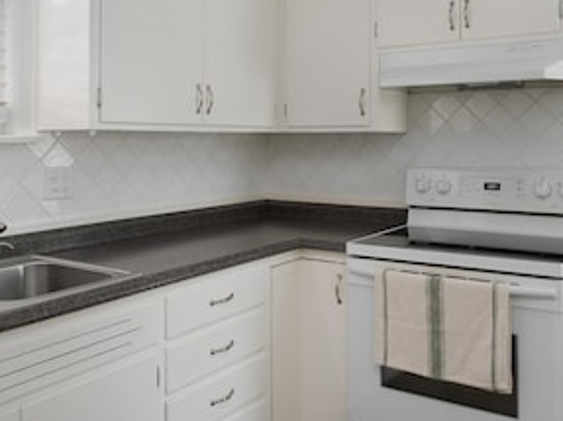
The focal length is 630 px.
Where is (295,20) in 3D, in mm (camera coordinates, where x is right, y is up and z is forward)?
(66, 910, 2928)

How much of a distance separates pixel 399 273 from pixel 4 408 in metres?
1.27

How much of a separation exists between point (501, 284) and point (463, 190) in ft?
1.94

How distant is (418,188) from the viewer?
104 inches

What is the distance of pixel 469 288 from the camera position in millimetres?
2070

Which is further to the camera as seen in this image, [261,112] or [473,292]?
[261,112]

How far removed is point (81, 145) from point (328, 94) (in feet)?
3.63

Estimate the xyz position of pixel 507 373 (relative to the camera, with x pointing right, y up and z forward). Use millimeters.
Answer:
(709, -503, 2025)

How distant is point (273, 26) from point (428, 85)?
90 centimetres

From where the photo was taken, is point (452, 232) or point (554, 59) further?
point (452, 232)

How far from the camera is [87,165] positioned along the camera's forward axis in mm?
2427

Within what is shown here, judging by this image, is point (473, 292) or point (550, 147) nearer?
point (473, 292)

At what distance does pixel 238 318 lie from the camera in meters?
2.29

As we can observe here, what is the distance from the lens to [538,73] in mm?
2142

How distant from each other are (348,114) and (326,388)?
1.16 meters

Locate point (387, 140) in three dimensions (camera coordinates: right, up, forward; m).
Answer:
(0.51, 0.34, 3.00)

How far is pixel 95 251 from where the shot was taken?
90.8 inches

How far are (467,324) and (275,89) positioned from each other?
57.5 inches

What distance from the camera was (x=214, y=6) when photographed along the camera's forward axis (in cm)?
259

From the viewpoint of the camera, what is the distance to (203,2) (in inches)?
99.5

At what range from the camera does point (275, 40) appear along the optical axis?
2.98 metres
